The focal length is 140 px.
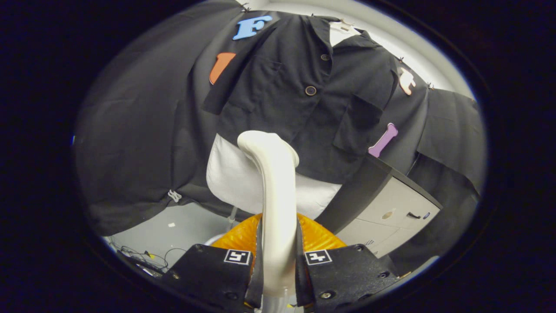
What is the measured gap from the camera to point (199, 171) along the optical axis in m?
0.977

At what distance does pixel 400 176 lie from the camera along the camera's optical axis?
23.6 centimetres

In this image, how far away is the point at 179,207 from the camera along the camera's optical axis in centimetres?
97.3

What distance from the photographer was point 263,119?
0.924 feet

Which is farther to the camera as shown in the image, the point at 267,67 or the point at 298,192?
the point at 298,192

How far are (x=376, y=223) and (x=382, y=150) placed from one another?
2.629ft

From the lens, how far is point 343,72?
253 mm

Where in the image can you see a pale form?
(230, 178)

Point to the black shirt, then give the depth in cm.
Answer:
(304,87), 26.4 cm

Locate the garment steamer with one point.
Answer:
(276,195)

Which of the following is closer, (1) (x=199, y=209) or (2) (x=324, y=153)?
(2) (x=324, y=153)

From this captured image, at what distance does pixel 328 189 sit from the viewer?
13.28 inches

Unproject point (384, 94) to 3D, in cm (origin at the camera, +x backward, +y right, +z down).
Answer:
(-26.5, 28.5, -20.4)

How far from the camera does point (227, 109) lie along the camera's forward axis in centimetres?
27.7

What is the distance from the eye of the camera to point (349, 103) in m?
0.277

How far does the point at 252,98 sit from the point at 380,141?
934 millimetres

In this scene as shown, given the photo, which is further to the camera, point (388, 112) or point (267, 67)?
point (388, 112)

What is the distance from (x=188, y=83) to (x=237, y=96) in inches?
29.31

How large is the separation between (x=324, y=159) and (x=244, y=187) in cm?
20.2

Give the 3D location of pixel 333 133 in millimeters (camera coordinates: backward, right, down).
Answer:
(-301, 119, -67)
